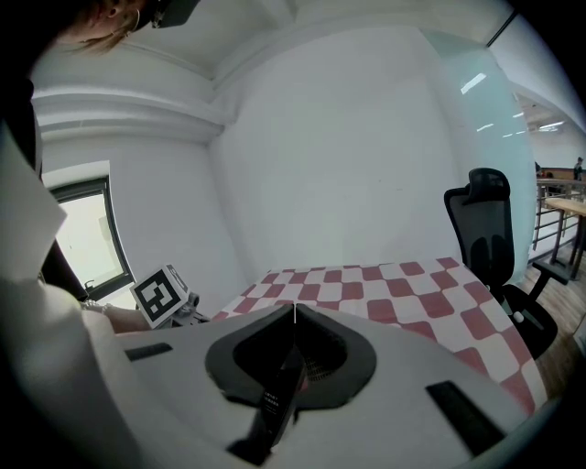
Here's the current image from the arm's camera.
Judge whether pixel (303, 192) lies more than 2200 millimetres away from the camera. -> no
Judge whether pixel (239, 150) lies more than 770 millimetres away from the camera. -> yes
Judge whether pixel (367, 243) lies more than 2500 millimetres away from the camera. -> no
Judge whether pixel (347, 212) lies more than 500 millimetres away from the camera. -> yes
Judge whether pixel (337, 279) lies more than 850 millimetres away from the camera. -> no
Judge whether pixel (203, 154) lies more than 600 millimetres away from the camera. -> yes
